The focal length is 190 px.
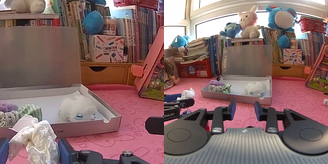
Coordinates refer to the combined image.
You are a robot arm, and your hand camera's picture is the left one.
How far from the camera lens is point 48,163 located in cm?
12.3

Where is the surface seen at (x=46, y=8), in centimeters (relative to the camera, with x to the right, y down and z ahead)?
(-11.9, -27.0, 65.1)

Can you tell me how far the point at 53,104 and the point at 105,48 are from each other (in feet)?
0.976

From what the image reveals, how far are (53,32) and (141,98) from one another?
0.351m

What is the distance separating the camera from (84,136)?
355mm

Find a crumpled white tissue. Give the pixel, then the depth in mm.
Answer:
(37, 145), 132 mm

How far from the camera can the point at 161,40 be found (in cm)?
58.2

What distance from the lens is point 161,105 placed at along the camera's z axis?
567 millimetres

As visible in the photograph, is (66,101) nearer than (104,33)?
Yes

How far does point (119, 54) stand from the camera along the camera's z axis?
2.241 ft

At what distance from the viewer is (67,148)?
0.122 meters

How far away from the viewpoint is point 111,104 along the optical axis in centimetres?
53.8

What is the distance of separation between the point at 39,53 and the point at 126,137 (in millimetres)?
345

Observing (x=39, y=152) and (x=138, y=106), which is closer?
(x=39, y=152)

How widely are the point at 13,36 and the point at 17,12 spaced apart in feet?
0.316

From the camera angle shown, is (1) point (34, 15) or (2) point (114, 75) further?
(2) point (114, 75)

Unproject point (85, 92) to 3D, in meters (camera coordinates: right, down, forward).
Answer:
(0.011, 0.030, 0.536)

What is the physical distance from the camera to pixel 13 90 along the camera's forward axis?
49.4 centimetres
